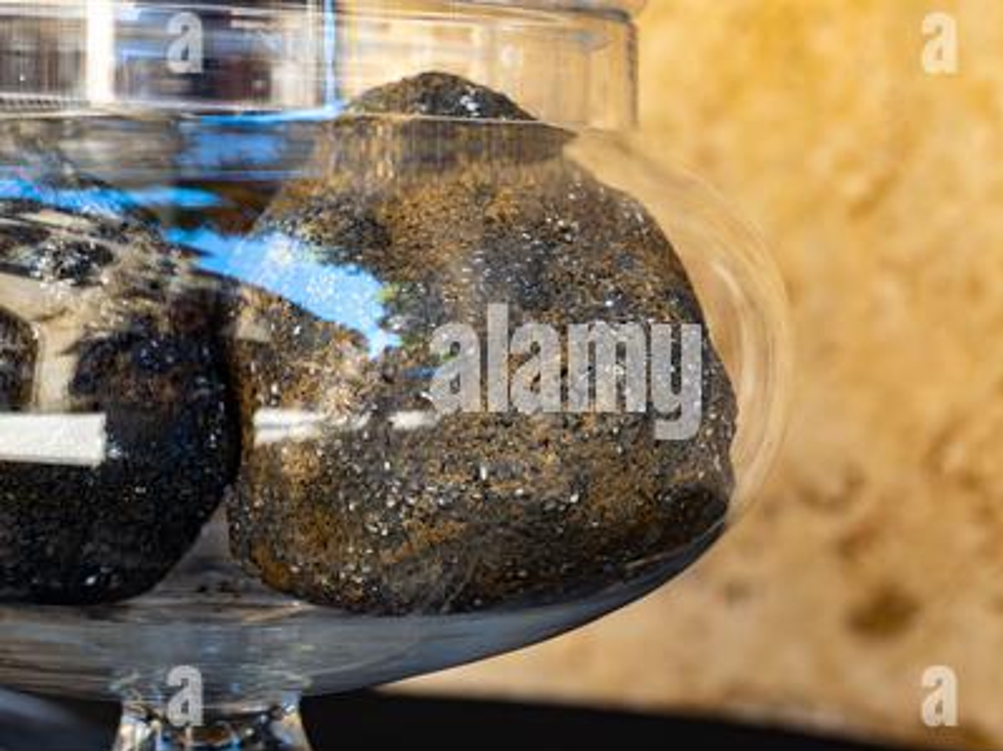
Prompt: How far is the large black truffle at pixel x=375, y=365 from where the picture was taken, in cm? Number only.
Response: 41.6

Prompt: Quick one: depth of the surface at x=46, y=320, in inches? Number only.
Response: 16.5

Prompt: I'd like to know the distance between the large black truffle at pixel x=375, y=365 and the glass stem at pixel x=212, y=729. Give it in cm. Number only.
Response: 8.5

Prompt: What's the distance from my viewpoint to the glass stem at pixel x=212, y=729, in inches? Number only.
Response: 18.4

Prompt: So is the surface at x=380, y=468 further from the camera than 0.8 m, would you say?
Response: No

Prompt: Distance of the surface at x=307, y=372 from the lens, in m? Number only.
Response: 0.416

